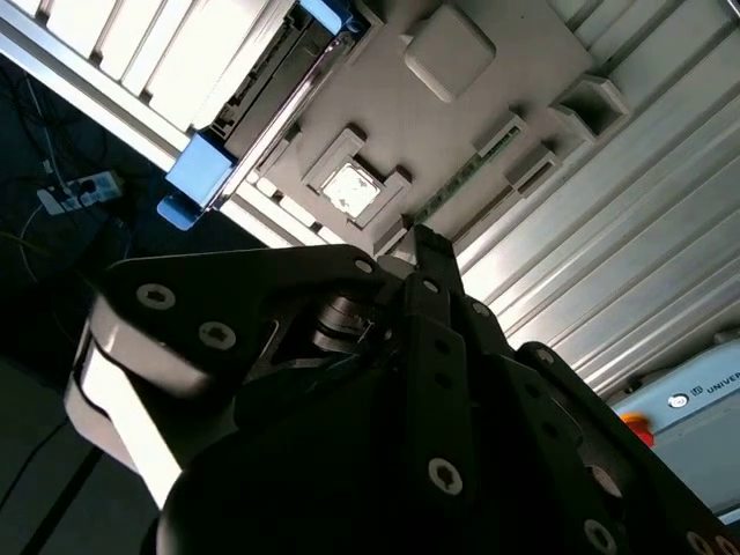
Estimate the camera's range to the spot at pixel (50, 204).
120 cm
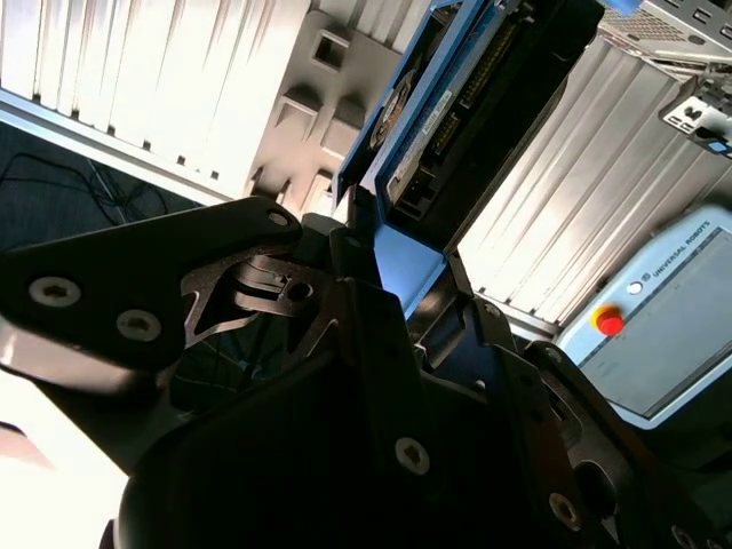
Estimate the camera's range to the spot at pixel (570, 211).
53 cm
